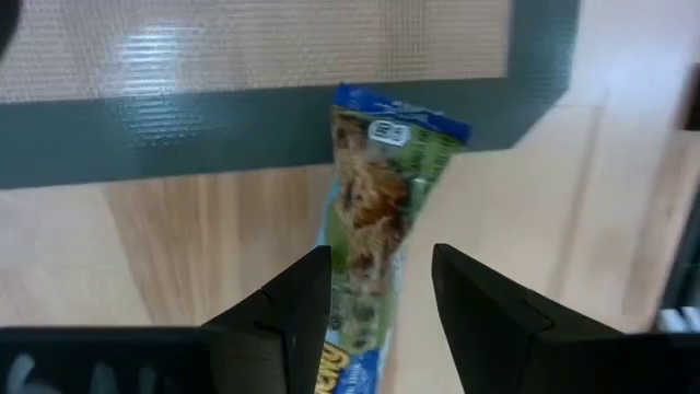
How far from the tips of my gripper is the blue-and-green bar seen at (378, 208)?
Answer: 1.7 cm
